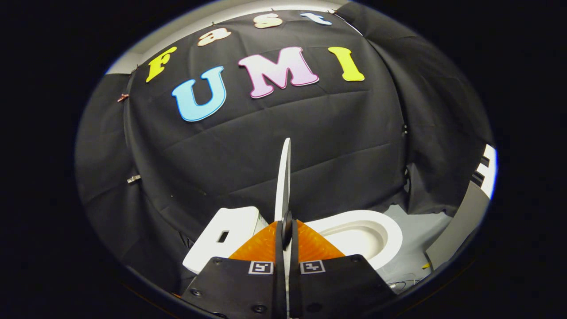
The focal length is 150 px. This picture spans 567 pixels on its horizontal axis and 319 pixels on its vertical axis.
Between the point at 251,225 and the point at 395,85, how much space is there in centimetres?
123.8

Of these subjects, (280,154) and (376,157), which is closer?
(280,154)

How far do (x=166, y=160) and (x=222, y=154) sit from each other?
15.11 inches

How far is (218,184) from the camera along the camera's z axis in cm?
72.5

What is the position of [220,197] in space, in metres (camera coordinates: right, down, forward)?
(-0.381, 0.209, 0.748)

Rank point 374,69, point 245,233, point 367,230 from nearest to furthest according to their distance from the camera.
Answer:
1. point 245,233
2. point 367,230
3. point 374,69

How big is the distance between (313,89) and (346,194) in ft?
2.39

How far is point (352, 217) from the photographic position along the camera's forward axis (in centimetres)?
56.5

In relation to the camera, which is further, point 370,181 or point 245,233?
point 370,181

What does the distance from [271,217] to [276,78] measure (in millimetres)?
899

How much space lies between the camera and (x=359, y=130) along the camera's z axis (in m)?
0.73

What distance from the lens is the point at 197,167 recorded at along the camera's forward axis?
0.68 m

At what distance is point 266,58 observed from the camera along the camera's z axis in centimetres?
55.4

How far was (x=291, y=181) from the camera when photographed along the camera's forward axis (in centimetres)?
77.3

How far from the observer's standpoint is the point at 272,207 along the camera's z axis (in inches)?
31.89

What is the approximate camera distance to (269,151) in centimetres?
71.3

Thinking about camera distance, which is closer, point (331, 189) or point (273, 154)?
point (273, 154)

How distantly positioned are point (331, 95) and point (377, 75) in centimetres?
43.2

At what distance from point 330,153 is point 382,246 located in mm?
580

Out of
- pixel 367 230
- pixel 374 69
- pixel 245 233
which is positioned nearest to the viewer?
pixel 245 233

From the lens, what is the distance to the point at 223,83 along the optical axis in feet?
1.89

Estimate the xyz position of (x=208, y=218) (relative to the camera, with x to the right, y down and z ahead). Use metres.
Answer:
(-0.510, 0.392, 0.783)

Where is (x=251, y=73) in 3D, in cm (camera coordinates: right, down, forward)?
(-18.2, -53.5, 57.9)
